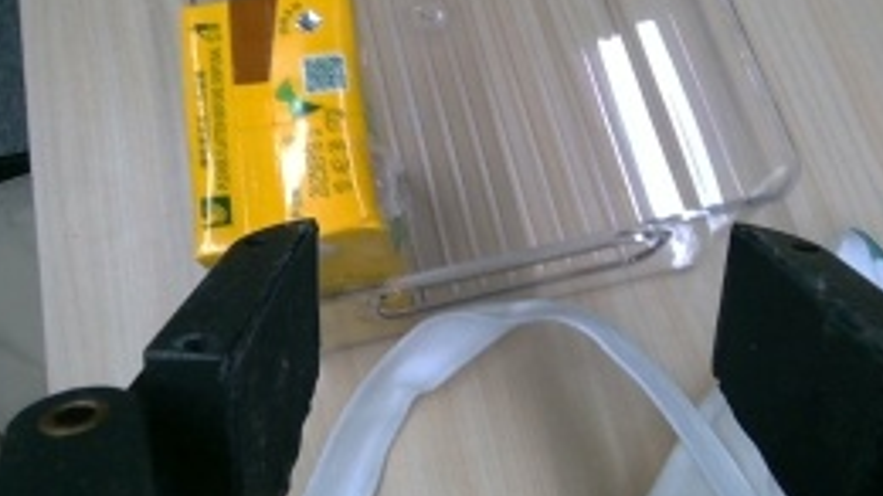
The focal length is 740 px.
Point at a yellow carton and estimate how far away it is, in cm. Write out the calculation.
Location: (280, 161)
Edge pixels: (191, 161), (368, 129)
Span in pixels = √((368 - 191)² + (161 - 129)²) = 180 px
Real span ≈ 3.9 cm
Distance = focal length · real span / span in pixels = 740 · 3.9 / 180 = 16.0 cm
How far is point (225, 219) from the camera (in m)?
0.15
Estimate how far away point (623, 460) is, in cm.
24.4
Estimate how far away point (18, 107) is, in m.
1.01
